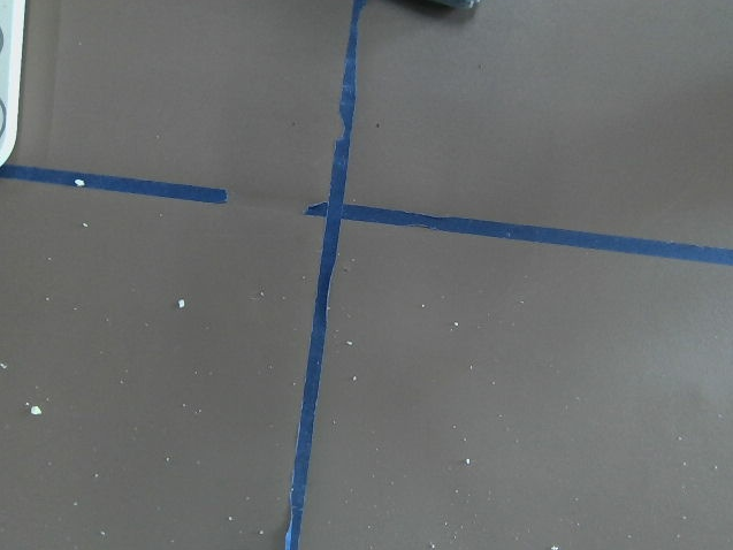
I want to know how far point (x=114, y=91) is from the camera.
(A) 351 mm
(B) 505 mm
A

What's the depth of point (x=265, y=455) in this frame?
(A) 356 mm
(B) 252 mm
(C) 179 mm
A

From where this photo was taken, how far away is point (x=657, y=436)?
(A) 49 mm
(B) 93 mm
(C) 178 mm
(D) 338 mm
D

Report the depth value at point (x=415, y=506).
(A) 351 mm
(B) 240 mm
A

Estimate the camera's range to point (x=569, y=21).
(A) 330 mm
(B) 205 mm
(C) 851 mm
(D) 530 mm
A

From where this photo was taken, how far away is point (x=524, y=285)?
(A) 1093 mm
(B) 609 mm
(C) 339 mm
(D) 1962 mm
C

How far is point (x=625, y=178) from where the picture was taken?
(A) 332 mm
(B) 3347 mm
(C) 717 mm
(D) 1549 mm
A

